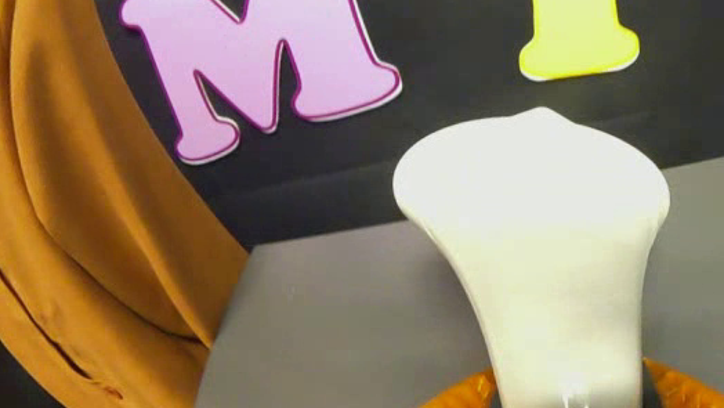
Between pixel (576,62) and pixel (670,249), which is at greater depth? Answer in a sentence.
Pixel (576,62) lies farther out.
Please compare pixel (216,22) and pixel (706,191) and say which is nearer to the camera. Tell me briefly.
Going with pixel (706,191).
depth of pixel (655,114)
Answer in a sentence.
It's 60.0 centimeters away.
What's the length of the vector from pixel (218,293) to pixel (670,249)? Tell me briefly.
Around 29.7 centimeters, point to point.
